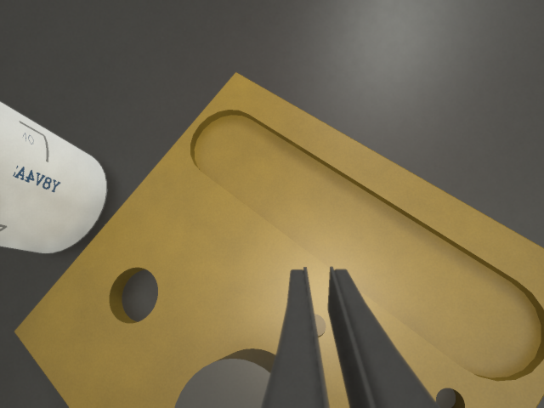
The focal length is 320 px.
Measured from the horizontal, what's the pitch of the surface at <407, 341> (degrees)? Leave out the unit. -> 0
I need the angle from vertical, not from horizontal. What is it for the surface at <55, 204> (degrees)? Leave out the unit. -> 0
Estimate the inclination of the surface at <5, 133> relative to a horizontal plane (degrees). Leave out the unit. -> 90
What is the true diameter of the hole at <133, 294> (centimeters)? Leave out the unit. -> 3
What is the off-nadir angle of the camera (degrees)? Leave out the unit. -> 21
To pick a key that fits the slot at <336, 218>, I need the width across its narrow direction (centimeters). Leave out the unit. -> 4
